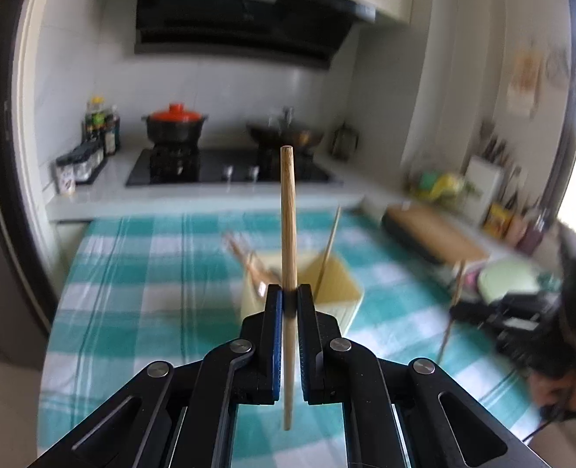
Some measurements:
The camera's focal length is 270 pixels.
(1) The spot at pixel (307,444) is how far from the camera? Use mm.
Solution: Close to 276 millimeters.
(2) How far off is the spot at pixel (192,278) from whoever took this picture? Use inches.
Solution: Roughly 20.3 inches.
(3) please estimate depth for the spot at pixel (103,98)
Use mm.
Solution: Its depth is about 855 millimeters.
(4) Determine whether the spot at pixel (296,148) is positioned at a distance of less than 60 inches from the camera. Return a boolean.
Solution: true
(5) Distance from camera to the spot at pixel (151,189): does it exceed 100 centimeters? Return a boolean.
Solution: false
